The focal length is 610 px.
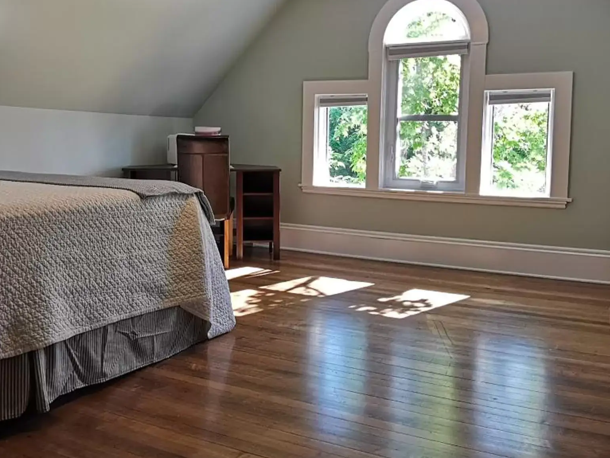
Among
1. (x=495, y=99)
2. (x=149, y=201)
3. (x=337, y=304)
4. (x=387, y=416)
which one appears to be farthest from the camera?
(x=495, y=99)

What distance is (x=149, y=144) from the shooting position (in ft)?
18.2

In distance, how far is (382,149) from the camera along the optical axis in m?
5.16

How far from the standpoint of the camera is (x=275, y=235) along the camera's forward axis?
17.0ft

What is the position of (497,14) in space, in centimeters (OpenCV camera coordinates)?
(148, -165, 456)

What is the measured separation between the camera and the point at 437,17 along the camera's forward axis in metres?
4.87

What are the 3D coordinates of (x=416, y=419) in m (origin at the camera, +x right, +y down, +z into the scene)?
(0.42, 0.70, 2.36)

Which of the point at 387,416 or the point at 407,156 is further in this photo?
the point at 407,156

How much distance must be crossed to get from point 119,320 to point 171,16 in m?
2.69

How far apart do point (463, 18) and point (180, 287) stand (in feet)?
10.5

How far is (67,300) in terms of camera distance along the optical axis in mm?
2461

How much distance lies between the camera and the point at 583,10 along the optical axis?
431 cm

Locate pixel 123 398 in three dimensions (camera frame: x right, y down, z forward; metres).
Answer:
(-0.73, 0.67, 2.50)

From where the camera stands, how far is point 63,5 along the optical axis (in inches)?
146

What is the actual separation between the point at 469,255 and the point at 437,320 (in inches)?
58.3

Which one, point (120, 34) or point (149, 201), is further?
point (120, 34)

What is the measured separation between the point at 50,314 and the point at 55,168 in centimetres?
260

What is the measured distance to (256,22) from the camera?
534cm

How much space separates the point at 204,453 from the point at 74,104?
11.3 ft

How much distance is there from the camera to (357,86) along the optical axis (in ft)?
16.9

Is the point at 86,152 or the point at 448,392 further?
the point at 86,152

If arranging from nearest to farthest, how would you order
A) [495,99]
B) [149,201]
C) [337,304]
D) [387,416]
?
[387,416] < [149,201] < [337,304] < [495,99]

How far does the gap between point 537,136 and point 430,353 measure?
2398 millimetres
